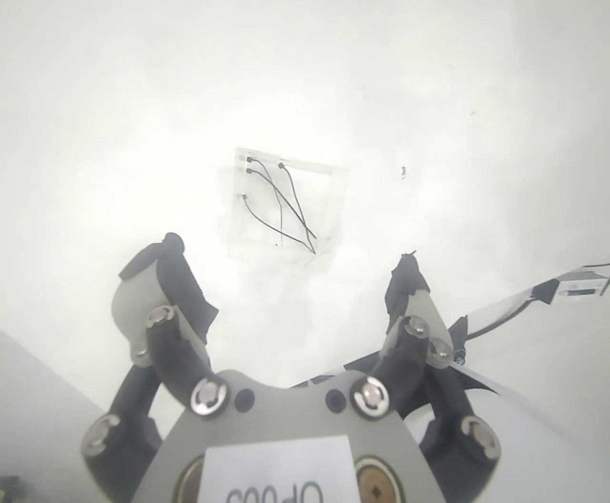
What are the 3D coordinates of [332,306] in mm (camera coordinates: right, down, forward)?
(49, 70, 262)

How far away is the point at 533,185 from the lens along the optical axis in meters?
0.227

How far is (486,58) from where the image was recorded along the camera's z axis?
18.7 cm

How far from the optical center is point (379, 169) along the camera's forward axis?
212 mm

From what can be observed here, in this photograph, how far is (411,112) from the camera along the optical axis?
0.197m

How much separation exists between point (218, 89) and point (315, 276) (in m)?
0.202

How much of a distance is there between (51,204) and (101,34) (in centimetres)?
15.5

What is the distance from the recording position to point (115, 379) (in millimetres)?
277

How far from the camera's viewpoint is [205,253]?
229 millimetres

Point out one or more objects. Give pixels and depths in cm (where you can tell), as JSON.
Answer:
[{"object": "white label", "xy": [280, 468], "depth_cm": 4.7}, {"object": "clear tray", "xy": [333, 169]}]

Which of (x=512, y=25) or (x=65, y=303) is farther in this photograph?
(x=65, y=303)

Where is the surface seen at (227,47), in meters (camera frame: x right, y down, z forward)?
(-0.054, -0.165, 0.174)

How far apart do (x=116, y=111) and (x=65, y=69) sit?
0.045m

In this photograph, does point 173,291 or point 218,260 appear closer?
point 173,291

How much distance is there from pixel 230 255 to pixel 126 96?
0.163 meters

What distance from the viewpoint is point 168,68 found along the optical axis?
0.177m

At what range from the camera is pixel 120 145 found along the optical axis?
192mm

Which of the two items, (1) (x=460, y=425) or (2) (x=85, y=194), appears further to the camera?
(2) (x=85, y=194)
